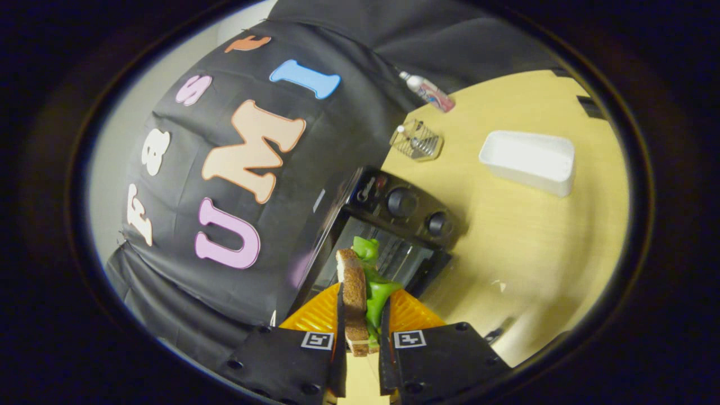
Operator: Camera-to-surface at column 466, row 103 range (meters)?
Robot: 0.375 meters
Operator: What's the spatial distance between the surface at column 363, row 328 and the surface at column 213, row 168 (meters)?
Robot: 0.711 meters
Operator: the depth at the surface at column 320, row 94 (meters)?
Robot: 0.549 meters
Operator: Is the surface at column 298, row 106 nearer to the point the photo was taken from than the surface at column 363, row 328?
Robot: no
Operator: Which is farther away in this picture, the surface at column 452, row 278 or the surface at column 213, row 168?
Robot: the surface at column 213, row 168
